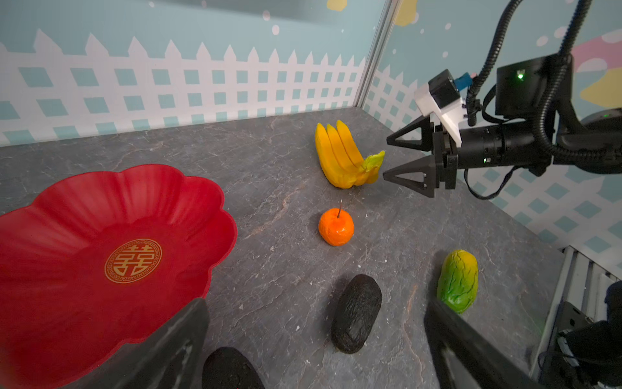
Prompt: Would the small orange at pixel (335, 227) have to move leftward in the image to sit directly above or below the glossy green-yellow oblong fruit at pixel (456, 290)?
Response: No

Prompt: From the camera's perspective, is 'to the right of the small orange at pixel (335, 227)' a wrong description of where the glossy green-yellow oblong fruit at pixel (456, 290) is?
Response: No

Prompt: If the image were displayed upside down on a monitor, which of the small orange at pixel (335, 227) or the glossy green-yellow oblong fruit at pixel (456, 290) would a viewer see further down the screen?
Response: The small orange

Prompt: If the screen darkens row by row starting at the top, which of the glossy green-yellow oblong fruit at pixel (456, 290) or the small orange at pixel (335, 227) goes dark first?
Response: The small orange

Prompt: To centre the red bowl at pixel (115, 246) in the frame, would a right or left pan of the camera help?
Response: Left

